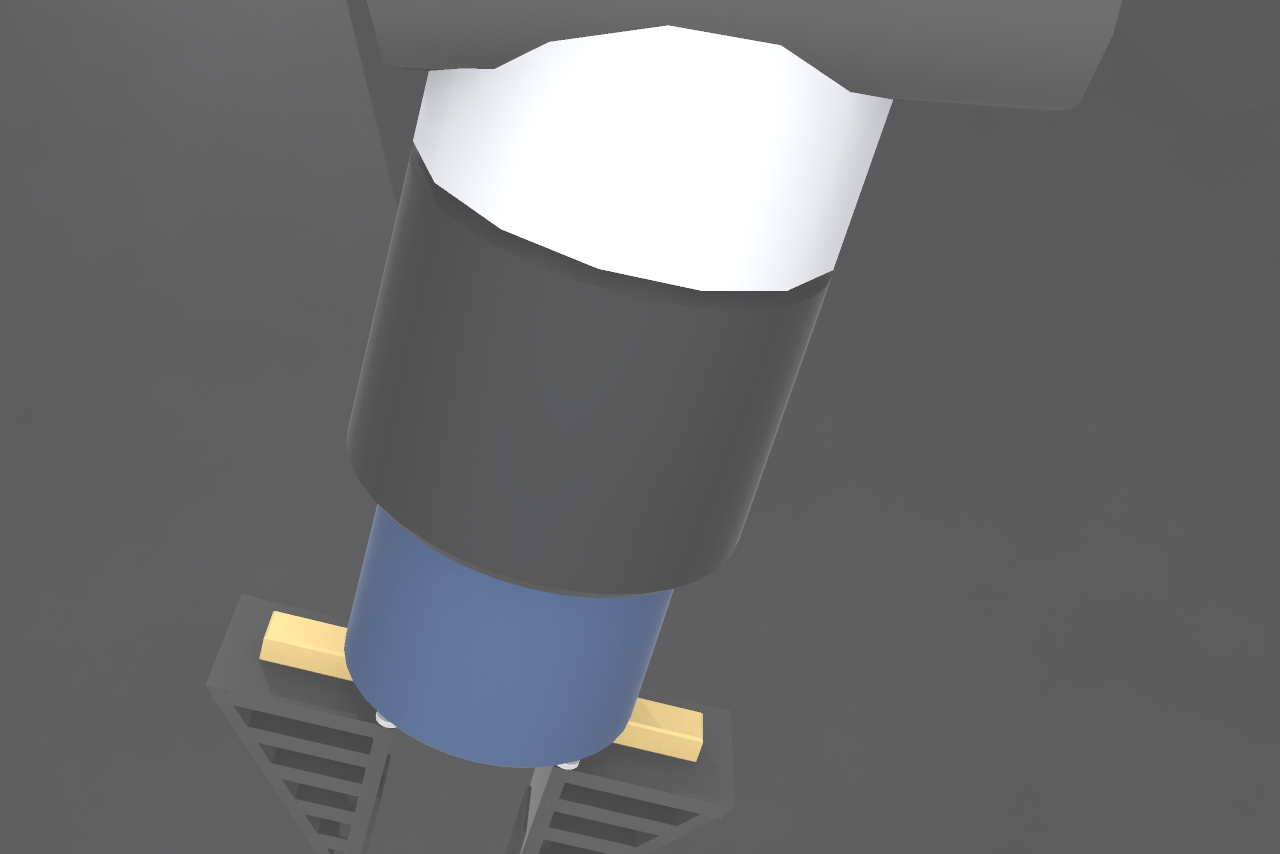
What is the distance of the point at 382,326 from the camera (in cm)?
31.0

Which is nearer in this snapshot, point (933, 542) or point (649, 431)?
point (649, 431)

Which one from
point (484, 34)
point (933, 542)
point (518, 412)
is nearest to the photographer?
point (484, 34)

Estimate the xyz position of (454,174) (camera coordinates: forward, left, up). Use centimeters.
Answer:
(28.7, 2.9, 4.0)

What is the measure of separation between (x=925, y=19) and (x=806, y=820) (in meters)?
0.415

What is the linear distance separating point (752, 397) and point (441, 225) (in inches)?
2.28

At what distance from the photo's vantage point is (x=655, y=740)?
1.183 feet

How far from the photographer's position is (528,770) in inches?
24.84

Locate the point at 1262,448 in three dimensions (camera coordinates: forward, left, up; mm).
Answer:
(699, -237, -8)

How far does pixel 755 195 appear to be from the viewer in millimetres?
277

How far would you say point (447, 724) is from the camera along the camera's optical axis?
331 mm

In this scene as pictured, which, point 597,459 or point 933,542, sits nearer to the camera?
point 597,459

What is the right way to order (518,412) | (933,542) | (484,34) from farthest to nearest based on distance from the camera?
(933,542) > (518,412) > (484,34)

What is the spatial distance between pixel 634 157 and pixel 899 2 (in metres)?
0.045

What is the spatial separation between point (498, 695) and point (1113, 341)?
0.456 m

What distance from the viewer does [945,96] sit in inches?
10.83

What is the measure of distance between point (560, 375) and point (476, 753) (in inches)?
3.25

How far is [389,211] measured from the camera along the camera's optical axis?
0.748 m

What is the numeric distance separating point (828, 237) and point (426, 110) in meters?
0.068

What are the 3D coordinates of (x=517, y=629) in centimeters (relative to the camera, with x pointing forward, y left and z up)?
(32.0, 2.1, -3.5)

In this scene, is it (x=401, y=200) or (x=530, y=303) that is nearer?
(x=530, y=303)

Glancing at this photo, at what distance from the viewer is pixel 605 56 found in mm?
266

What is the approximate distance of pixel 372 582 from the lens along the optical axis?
33.6 cm
